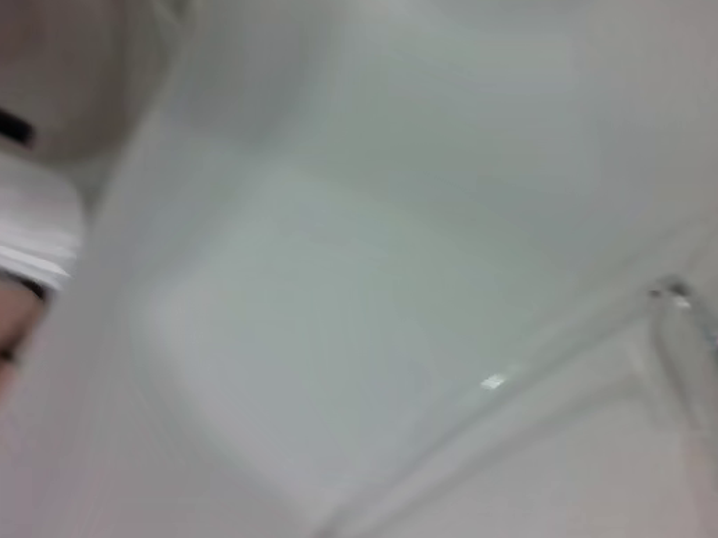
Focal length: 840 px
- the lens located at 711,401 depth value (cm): 27.9
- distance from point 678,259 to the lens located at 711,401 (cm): 4.9
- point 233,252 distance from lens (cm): 29.6
